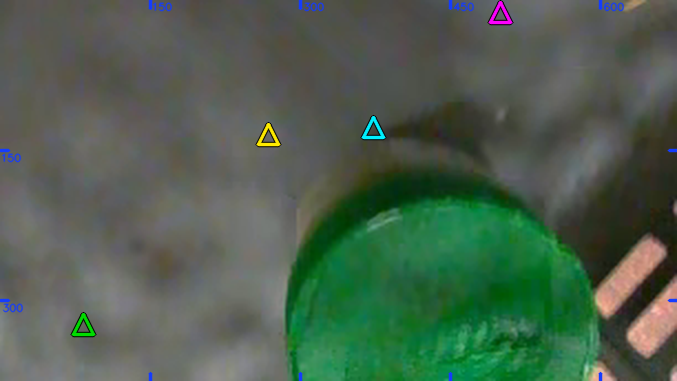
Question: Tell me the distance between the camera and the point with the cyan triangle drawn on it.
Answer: 21.8 cm.

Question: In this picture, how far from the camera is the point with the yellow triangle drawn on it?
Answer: 21.8 cm.

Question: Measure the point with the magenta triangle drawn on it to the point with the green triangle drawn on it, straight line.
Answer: 16.1 cm.

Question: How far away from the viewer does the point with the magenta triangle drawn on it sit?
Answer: 21.1 cm.

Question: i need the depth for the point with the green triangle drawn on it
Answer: 23.1 cm.

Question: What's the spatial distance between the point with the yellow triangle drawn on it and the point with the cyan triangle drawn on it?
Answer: 3.1 cm.

